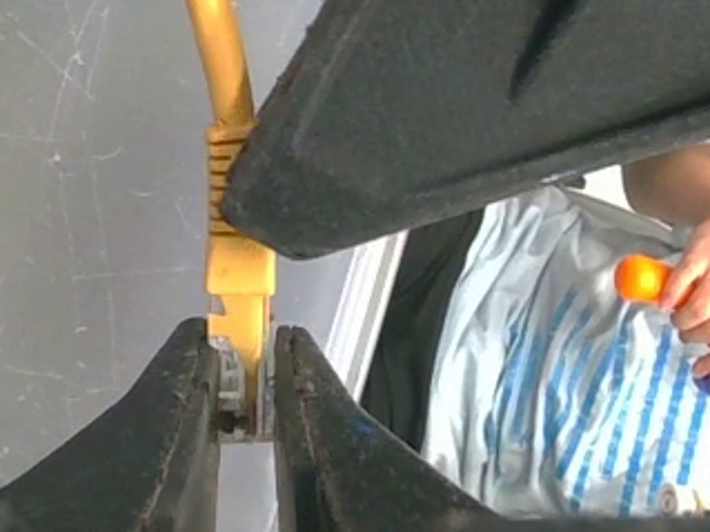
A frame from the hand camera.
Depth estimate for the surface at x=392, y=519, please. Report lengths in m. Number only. 0.076
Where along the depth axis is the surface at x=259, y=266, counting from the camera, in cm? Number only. 12.4
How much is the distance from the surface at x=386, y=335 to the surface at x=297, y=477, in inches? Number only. 34.9
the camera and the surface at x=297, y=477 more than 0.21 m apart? No
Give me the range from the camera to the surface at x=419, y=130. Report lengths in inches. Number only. 4.3
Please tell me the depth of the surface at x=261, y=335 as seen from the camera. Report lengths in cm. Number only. 12.8
